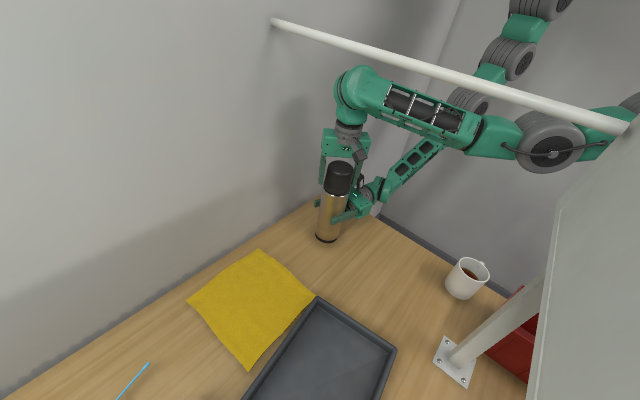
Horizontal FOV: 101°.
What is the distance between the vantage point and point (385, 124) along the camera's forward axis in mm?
1213

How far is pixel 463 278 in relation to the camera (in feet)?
2.276

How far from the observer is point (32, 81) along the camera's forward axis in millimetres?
315

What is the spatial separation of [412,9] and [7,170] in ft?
3.555

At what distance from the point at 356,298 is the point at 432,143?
1.770 ft

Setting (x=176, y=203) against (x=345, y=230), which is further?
(x=345, y=230)

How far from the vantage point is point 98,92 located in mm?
367

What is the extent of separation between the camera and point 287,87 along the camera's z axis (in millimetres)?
633

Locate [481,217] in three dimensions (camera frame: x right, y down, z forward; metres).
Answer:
(0.920, 0.100, 1.508)

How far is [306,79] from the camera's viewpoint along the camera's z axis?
669 millimetres

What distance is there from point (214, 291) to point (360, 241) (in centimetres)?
44.9

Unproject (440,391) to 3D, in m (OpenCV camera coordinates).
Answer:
(0.255, 0.405, 0.560)

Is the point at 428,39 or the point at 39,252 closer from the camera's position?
the point at 39,252

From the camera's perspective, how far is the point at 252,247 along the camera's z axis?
30.65 inches

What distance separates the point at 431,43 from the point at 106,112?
1237mm

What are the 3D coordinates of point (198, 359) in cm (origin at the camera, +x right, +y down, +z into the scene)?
(-25.0, 32.8, 54.5)

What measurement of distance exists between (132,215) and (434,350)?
0.712 m

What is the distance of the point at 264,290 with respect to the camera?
0.676 metres

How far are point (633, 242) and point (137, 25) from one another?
55.7 cm

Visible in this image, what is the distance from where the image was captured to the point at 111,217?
46.7 cm

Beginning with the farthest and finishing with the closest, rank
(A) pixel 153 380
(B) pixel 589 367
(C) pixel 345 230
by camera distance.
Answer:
(C) pixel 345 230
(A) pixel 153 380
(B) pixel 589 367

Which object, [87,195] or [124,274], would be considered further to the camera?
[124,274]

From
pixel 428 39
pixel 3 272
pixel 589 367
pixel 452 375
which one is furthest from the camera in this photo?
pixel 428 39
